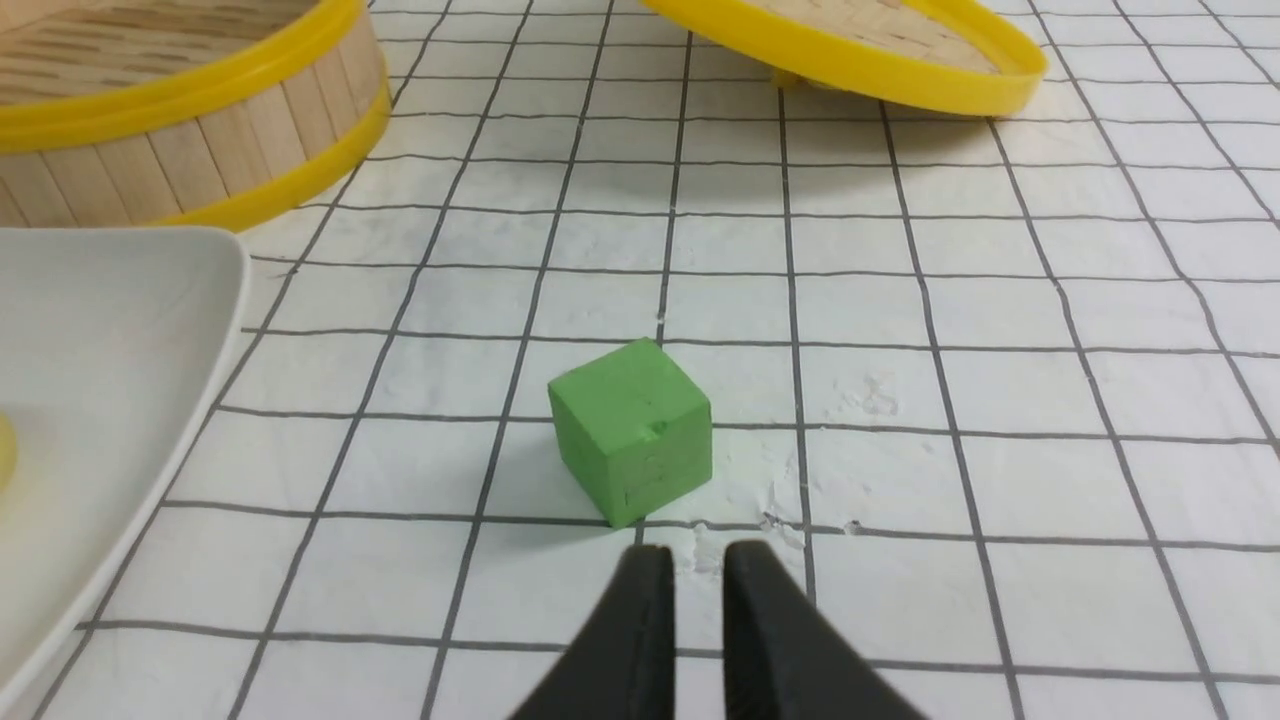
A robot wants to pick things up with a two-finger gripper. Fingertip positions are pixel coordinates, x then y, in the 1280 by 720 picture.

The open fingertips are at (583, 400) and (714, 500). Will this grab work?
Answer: Yes

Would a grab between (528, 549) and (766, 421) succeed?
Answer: Yes

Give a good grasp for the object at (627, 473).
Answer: [[535, 412], [677, 545]]

